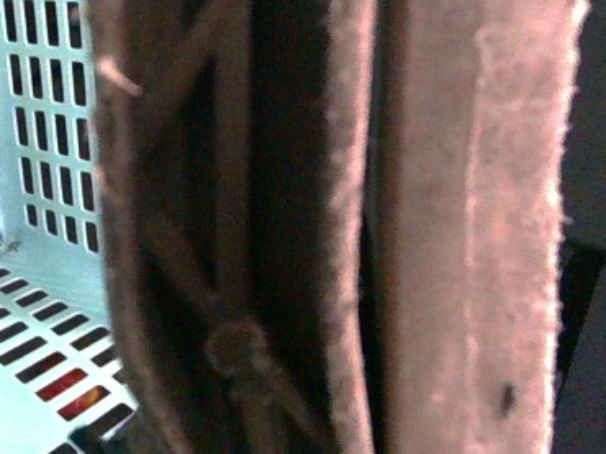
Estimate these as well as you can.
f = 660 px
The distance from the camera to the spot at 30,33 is 12.2 inches.
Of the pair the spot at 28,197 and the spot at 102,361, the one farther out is the spot at 28,197.
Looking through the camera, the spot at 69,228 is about 13.4 inches away.
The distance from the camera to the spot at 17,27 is 12.1 inches.
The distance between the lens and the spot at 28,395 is 10.6 inches.
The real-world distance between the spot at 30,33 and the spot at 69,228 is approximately 4.1 inches.
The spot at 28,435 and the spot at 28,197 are 5.6 inches apart.
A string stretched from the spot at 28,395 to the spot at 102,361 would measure 1.5 inches.
